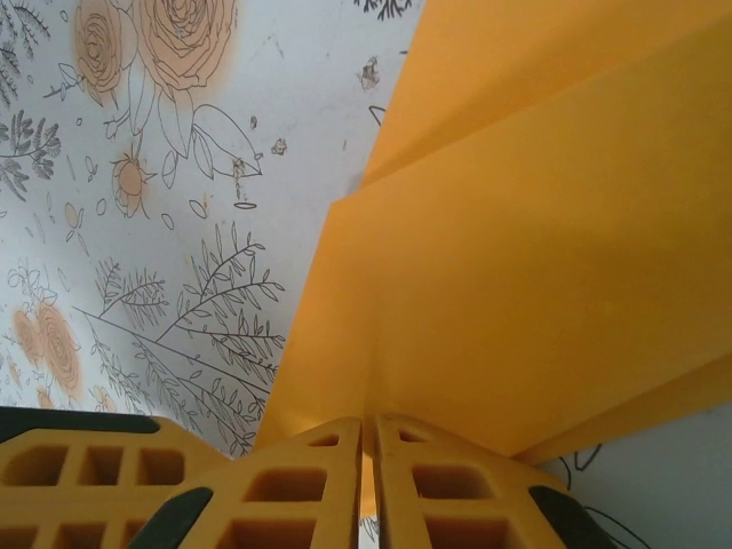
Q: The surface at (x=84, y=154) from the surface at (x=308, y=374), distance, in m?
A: 0.11 m
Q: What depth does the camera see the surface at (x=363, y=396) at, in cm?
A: 9 cm
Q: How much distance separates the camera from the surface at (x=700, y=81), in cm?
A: 5 cm
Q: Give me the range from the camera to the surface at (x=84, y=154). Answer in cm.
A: 15 cm
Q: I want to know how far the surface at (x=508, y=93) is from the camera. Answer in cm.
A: 6 cm
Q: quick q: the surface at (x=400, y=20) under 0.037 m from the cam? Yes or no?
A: no
